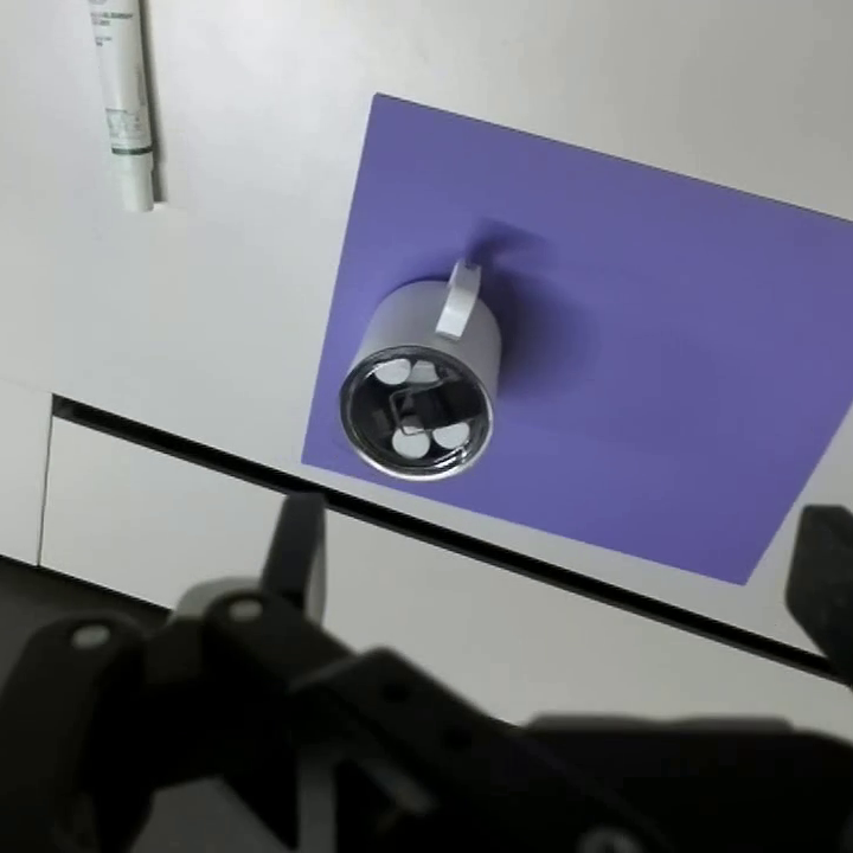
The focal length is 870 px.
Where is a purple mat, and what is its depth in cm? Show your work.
Pixel: (679, 356)
Opposite edges: (336, 277), (842, 416)
Size in pixels = sqrt((842 - 336)^2 + (416 - 277)^2) = 525 px
Physical size: about 32.6 cm
Distance from the camera = focal length * physical size / size in pixels = 870 * 32.6 / 525 = 54.0 cm
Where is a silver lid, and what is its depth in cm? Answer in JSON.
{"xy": [415, 414], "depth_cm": 48.2}
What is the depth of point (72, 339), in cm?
59.8
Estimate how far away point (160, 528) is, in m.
0.676
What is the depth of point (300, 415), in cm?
60.2
